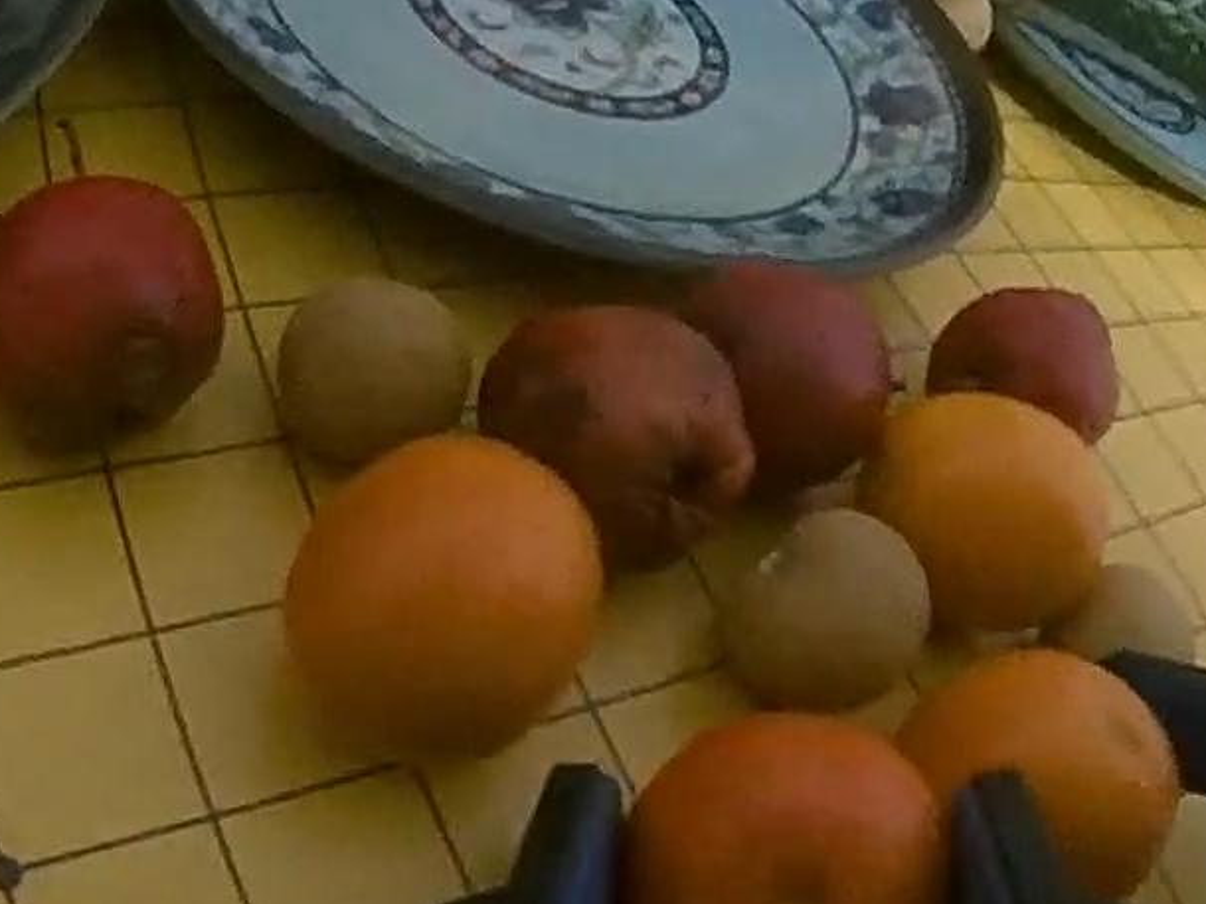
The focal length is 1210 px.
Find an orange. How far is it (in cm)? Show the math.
Location: (445, 594)
Endpoints: (308, 695), (581, 504)
Size in the image = √((581 − 308)² + (695 − 504)²) = 333 px
Physical size ≈ 3.3 cm
Distance = focal length × physical size / size in the image = 1210 × 3.3 / 333 = 12.0 cm
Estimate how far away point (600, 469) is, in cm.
13.2
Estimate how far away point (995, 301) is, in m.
0.187
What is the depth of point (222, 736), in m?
0.117
